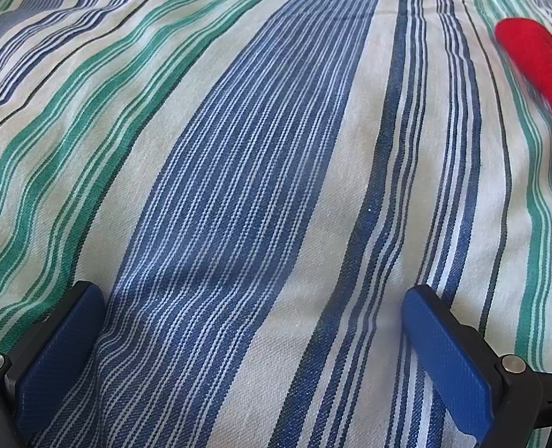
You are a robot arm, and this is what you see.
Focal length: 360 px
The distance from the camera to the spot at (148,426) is 6.7 centimetres.
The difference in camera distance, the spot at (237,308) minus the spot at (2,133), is -2.1 centimetres.
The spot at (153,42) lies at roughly 14.0 centimetres from the camera.
